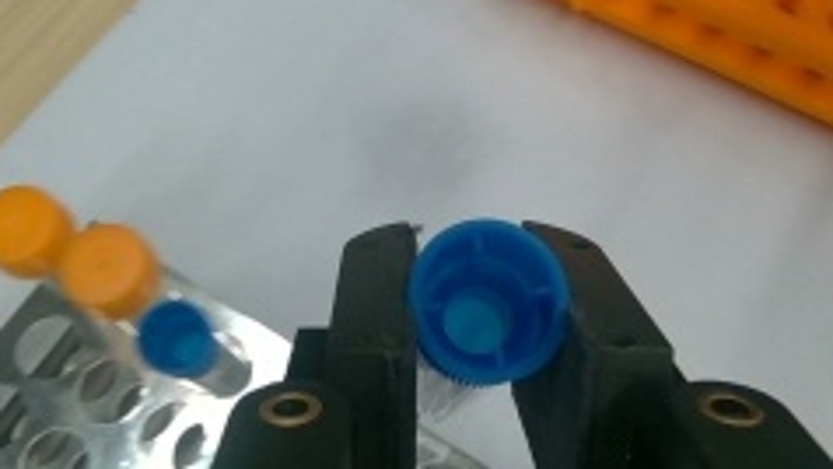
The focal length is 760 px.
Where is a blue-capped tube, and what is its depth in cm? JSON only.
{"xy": [488, 302], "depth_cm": 8.4}
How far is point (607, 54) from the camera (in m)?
0.344
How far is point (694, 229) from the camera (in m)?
0.308
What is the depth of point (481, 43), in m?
0.349
